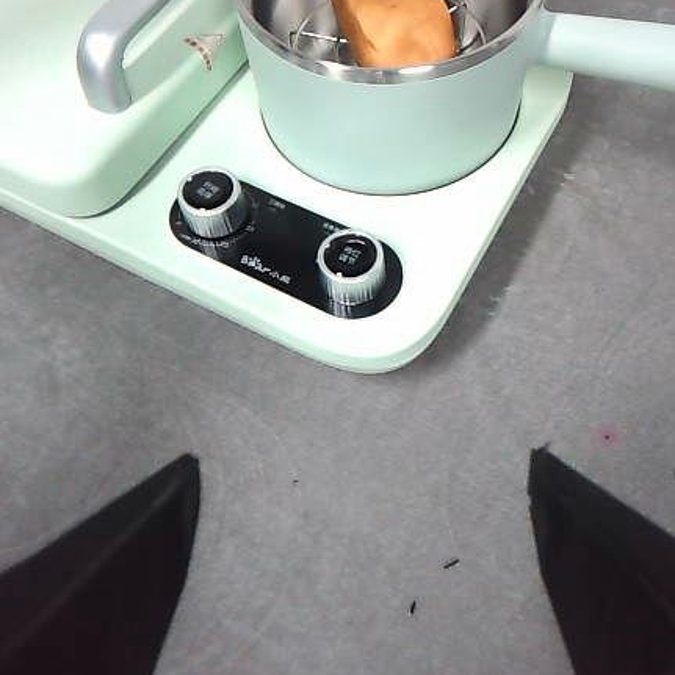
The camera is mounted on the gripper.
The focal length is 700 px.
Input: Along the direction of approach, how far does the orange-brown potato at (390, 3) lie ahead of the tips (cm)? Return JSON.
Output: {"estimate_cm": 27.2}
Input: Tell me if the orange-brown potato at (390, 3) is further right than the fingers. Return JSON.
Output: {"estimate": true}
